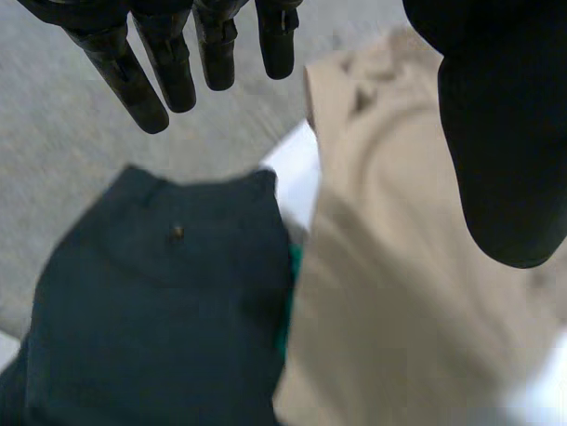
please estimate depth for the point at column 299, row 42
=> approximately 67.2 cm
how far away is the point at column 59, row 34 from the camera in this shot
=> approximately 52.5 cm
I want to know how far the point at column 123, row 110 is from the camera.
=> approximately 58.6 cm
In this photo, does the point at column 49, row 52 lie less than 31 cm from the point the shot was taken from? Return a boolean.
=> false
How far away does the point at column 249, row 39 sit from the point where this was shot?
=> approximately 63.5 cm
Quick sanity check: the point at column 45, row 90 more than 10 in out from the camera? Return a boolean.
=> true
